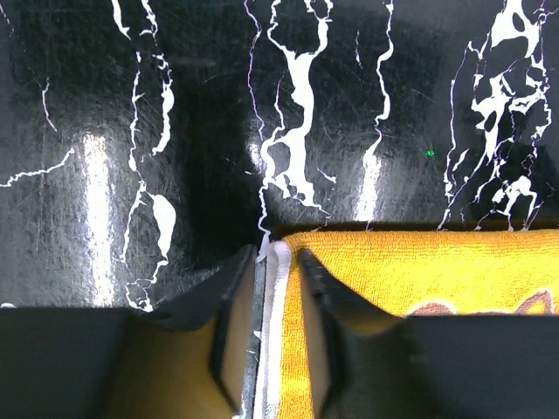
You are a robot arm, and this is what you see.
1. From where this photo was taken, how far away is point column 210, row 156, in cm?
13.5 centimeters
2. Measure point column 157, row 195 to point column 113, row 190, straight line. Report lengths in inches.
0.6 inches
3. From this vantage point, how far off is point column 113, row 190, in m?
0.130 meters
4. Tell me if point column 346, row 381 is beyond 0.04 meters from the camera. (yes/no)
yes
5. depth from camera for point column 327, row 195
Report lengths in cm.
15.4 centimeters
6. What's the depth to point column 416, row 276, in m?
0.167 meters
